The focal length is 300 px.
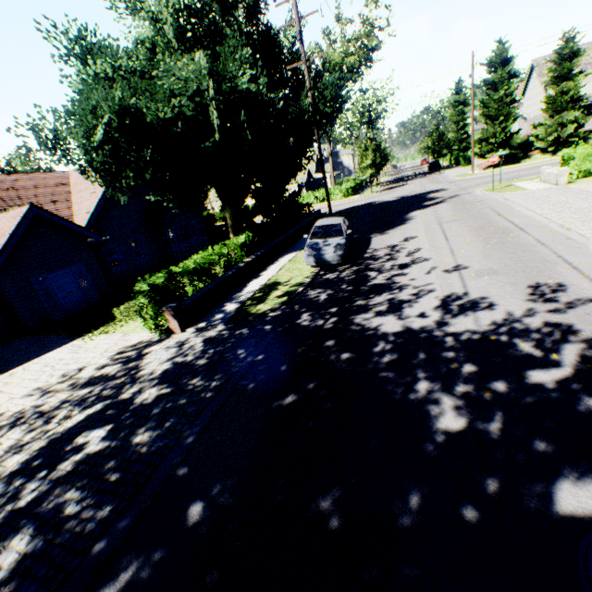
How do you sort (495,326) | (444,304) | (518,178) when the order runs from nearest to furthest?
1. (495,326)
2. (444,304)
3. (518,178)

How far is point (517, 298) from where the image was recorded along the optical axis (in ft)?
23.6

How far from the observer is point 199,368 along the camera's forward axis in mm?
7293

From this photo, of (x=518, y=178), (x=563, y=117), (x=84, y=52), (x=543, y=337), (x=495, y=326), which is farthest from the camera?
(x=563, y=117)

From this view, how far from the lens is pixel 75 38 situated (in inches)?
520

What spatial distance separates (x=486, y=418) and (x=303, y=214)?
66.7 feet

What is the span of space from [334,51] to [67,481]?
157 feet

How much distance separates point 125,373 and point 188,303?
2896mm

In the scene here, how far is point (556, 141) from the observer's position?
105 feet

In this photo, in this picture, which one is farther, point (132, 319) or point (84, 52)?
point (84, 52)

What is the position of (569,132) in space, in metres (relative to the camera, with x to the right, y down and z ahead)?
(27.72, -16.56, 30.02)

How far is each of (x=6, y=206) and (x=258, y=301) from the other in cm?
1580

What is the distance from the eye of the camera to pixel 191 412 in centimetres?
585

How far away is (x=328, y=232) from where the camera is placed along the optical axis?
1341 centimetres

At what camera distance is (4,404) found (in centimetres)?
787

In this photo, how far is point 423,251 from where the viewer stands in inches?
477

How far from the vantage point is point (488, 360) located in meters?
5.42

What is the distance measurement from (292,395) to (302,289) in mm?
5522

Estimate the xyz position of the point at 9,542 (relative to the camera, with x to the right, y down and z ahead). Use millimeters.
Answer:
(-3925, 3380, 4059)

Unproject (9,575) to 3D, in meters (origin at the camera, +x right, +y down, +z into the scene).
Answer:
(-3.54, 3.46, 3.66)

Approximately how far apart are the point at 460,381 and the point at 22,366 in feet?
43.0

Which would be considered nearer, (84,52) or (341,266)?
(341,266)

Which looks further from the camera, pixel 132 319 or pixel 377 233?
pixel 377 233
